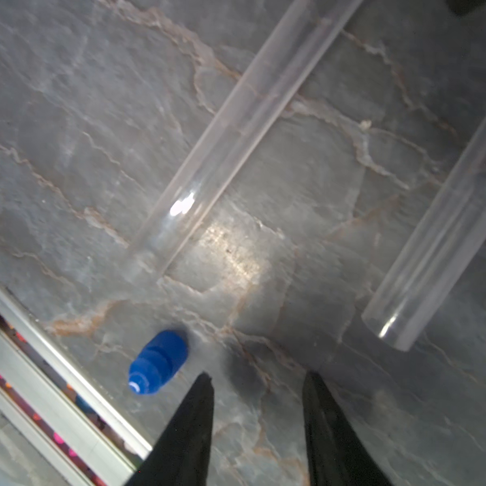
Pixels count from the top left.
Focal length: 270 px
Q1. Distance between end-effector fingertips and the tube @ (414,280)?
A) 3.9 centimetres
B) 6.3 centimetres
C) 2.4 centimetres
A1. B

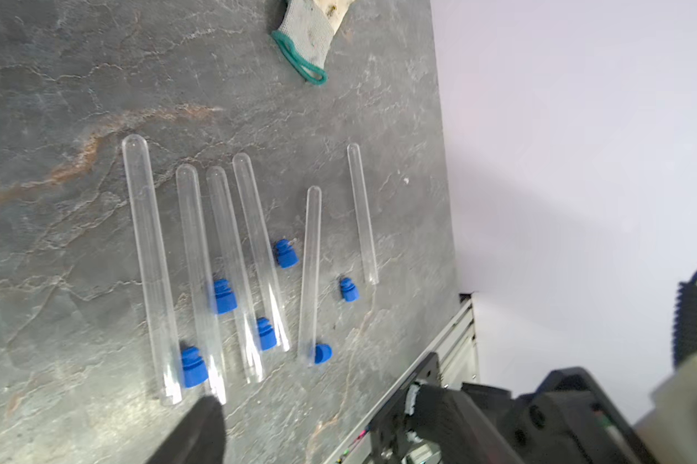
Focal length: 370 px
Q2. Distance between end-effector fingertips and the blue stopper @ (284,250)?
A) 10.5 centimetres
B) 21.6 centimetres
C) 44.6 centimetres
A2. B

